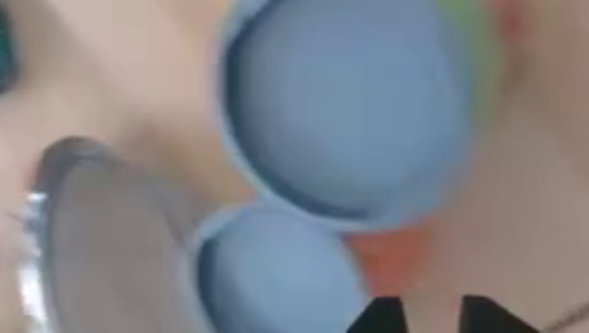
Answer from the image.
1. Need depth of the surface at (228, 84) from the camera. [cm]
It's 17.5 cm away.
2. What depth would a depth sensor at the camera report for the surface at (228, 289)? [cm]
Approximately 24.1 cm.
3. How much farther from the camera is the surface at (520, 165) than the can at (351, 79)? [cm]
Close to 7.7 cm.
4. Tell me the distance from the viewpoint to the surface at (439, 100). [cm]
Roughly 15.2 cm from the viewpoint.
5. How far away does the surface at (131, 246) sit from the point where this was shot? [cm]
About 36.0 cm from the camera.
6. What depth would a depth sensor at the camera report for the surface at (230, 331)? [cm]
24.1 cm or so.
